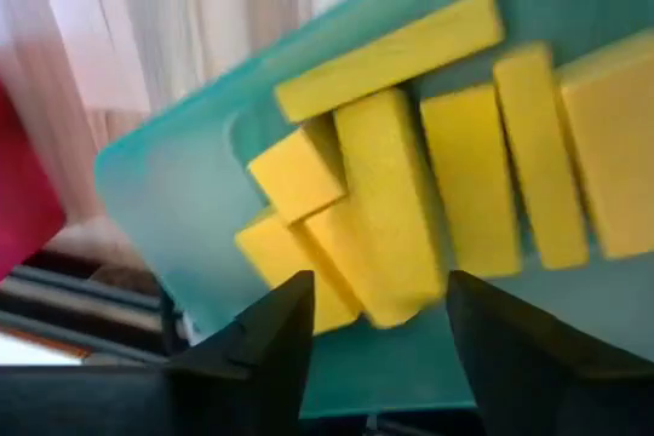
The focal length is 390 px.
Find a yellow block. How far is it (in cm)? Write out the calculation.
Location: (460, 29)
Edges: (380, 38), (398, 81)
Apparent size = sqrt((398 - 380)^2 + (81 - 38)^2) = 47 px
Actual size: about 1.3 cm
Distance from the camera = focal length * actual size / apparent size = 390 * 1.3 / 47 = 10.8 cm
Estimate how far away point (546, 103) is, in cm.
11.7
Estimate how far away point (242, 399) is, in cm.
5.5
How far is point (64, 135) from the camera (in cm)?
22.1
